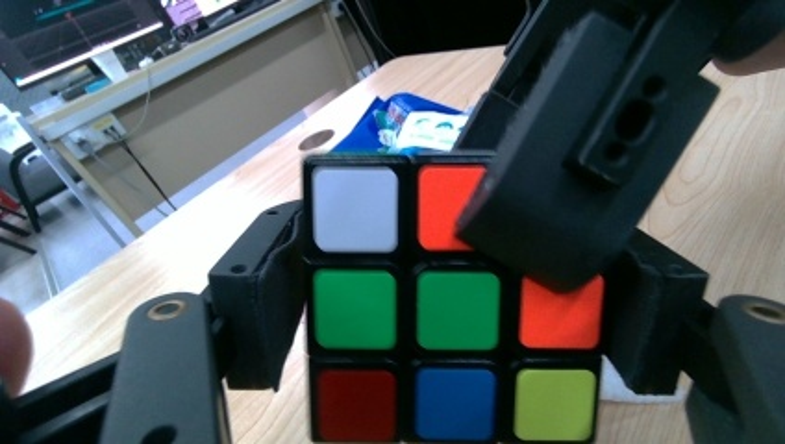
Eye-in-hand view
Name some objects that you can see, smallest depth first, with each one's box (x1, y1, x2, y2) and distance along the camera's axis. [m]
office desk: [28, 48, 785, 442]; 0.213 m
office desk: [30, 0, 355, 235]; 1.469 m
black office chair: [0, 144, 67, 233]; 2.767 m

